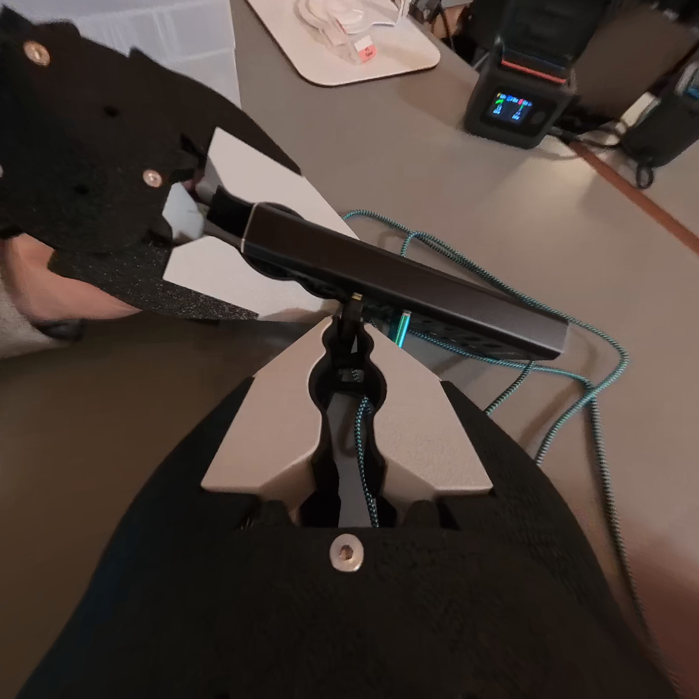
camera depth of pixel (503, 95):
25.3 cm.
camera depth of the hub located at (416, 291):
14.2 cm.
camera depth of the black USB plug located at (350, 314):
14.1 cm.
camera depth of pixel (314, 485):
7.3 cm.
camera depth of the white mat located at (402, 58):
31.7 cm.
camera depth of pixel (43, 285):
13.2 cm.
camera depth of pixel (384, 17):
33.6 cm.
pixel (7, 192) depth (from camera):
9.2 cm.
